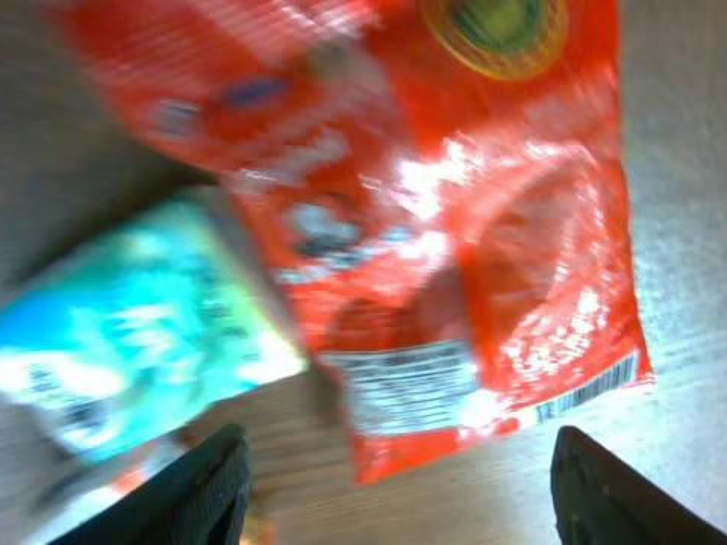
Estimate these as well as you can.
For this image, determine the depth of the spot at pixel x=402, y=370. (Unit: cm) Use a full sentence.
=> The distance from the camera to the spot at pixel x=402, y=370 is 13.4cm.
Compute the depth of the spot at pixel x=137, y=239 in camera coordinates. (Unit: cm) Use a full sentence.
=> The camera sees the spot at pixel x=137, y=239 at a depth of 12.3cm.
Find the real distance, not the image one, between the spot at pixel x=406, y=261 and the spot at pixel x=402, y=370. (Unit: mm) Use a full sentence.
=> The actual distance between the spot at pixel x=406, y=261 and the spot at pixel x=402, y=370 is close to 33mm.
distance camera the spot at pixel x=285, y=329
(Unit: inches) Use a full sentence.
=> The depth of the spot at pixel x=285, y=329 is 5.3in.
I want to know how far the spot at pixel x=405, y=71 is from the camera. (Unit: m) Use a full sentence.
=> From the viewpoint of this photo, the spot at pixel x=405, y=71 is 0.099m away.
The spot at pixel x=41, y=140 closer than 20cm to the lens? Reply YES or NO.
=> YES
